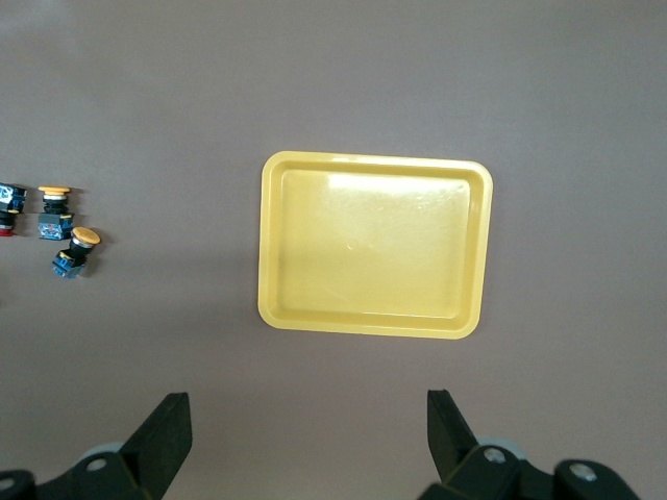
[request] Does a 23 in opening suffice to grasp the yellow tray across its width? Return a boolean.
[reply] true
[request] the depth at the yellow tray?
[reply] 24.3 in
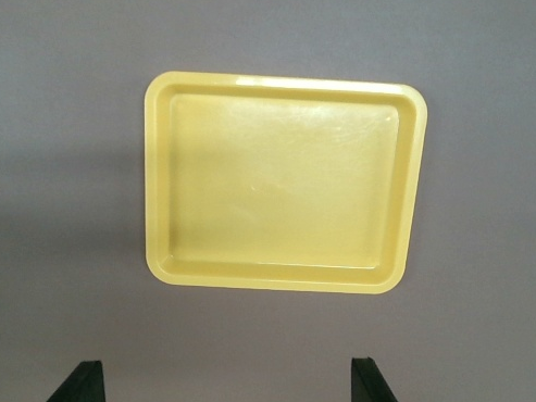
[request] the depth at the yellow tray?
[reply] 21.3 in
